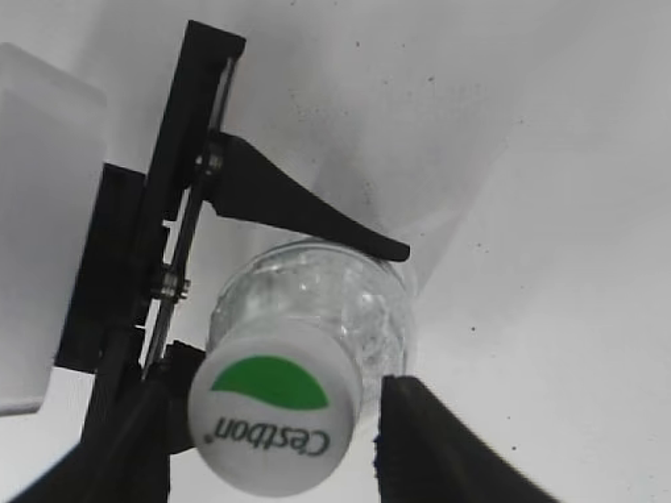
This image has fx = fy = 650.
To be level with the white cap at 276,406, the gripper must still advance 0.6 cm.
